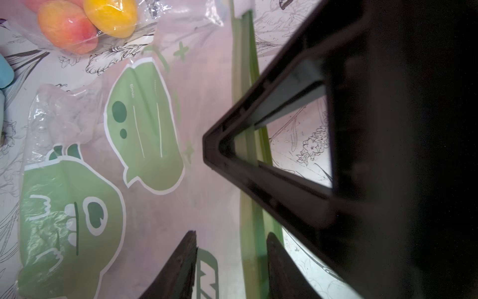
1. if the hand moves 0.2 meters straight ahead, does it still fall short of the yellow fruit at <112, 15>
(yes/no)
Yes.
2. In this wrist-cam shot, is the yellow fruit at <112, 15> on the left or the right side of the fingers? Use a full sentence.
To center on the yellow fruit at <112, 15>, the arm must translate left.
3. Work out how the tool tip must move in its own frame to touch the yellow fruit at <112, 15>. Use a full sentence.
The TCP reaches the yellow fruit at <112, 15> after a tool-frame translation of 0.175 meters left, 0.138 meters up and 0.239 meters forward.
